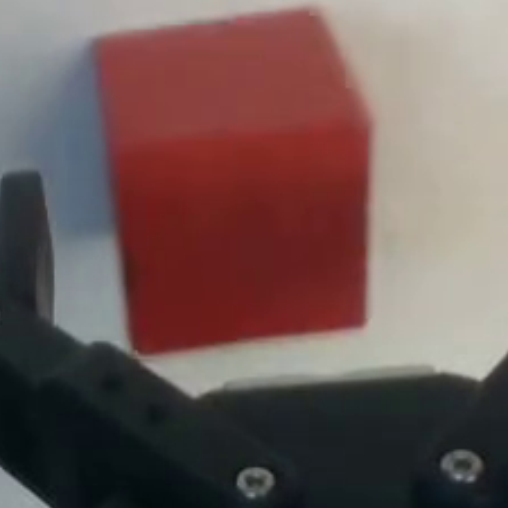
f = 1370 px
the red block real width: 4.5 cm.
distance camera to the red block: 24.0 cm.
